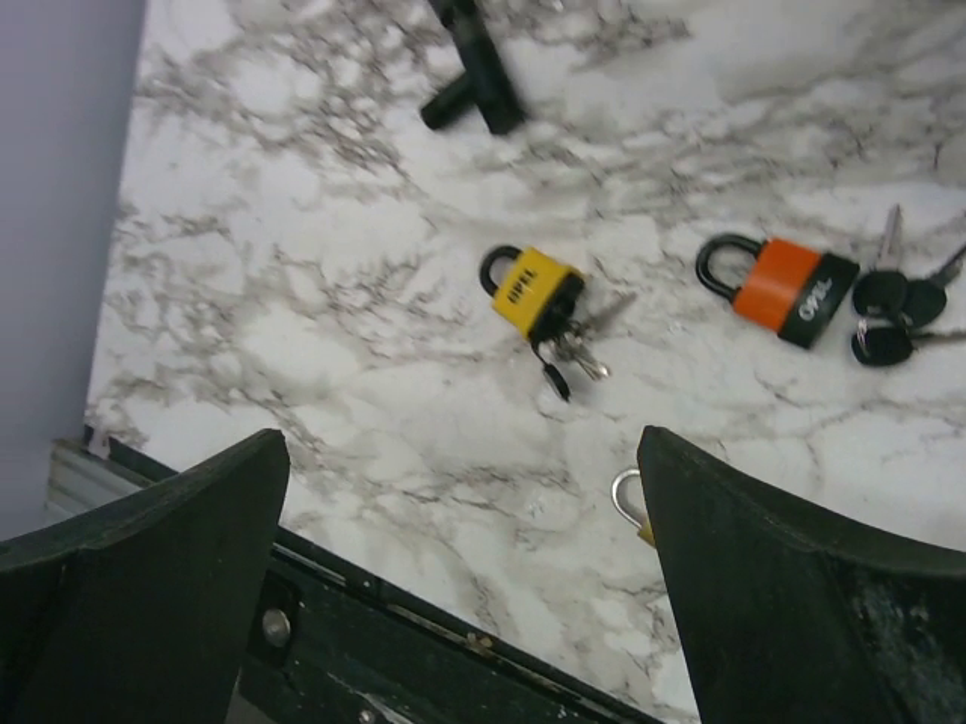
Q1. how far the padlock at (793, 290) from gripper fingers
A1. 0.21 meters

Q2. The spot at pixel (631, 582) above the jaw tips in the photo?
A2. No

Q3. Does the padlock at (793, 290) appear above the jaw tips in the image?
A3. Yes

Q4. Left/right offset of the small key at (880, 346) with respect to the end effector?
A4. Right: 0.19 meters

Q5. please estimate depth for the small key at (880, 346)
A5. 0.27 meters

